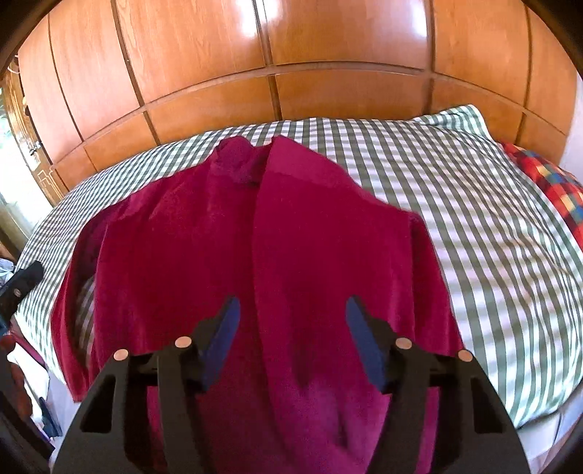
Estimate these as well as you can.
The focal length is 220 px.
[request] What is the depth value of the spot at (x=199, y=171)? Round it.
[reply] That's 0.33 m.
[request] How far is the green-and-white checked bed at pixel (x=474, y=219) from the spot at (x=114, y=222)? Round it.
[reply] Roughly 0.51 m.
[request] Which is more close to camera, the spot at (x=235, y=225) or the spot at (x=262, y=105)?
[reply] The spot at (x=235, y=225), it seems.
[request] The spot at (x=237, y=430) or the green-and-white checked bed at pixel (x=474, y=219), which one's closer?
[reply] I'd say the spot at (x=237, y=430).
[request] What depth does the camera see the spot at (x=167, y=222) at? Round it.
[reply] Around 0.27 m.
